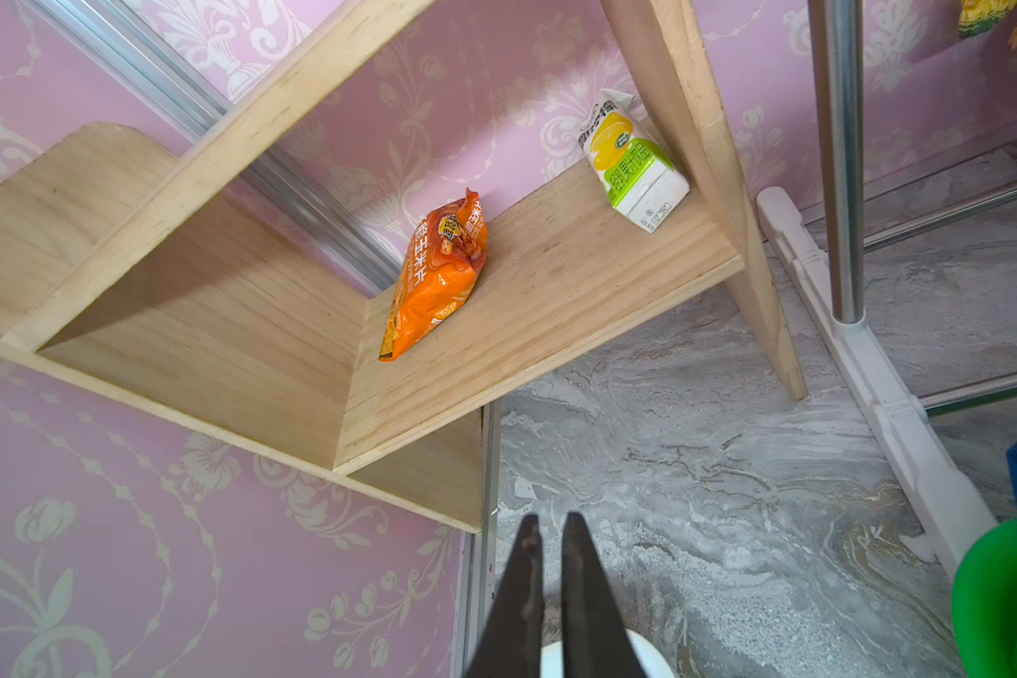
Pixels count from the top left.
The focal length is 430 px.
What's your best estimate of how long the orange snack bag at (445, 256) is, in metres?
About 0.145 metres.
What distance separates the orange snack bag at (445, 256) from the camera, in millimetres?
About 358 millimetres.
